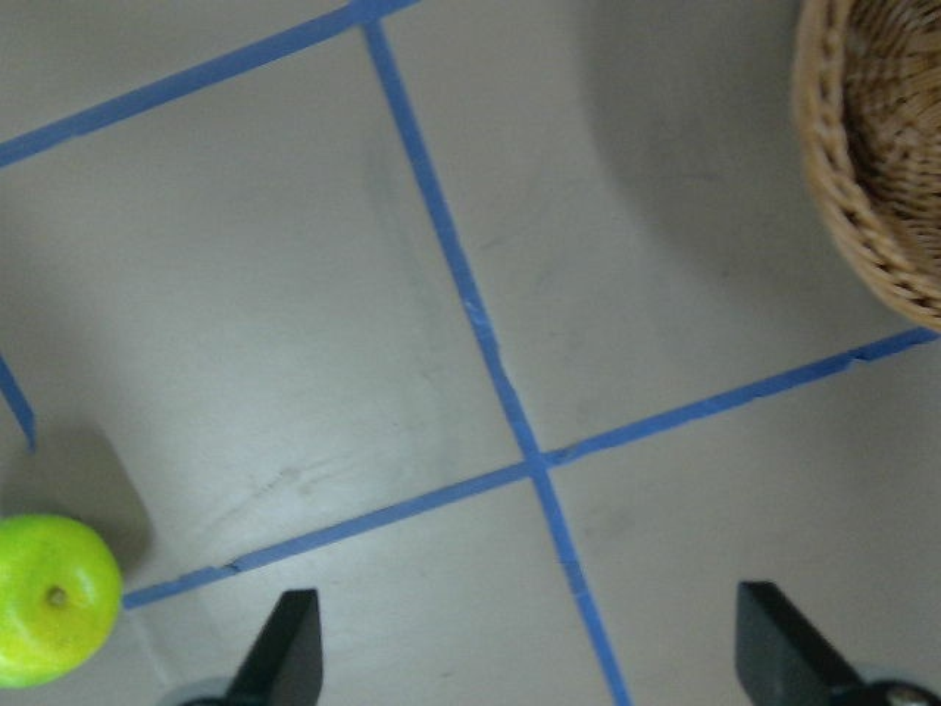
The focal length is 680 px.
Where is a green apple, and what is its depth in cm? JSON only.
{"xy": [61, 577], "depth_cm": 32.9}
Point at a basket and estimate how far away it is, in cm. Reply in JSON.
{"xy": [868, 66], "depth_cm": 30.5}
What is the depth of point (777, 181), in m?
0.331
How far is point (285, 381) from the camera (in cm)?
35.3
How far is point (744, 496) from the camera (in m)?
0.376
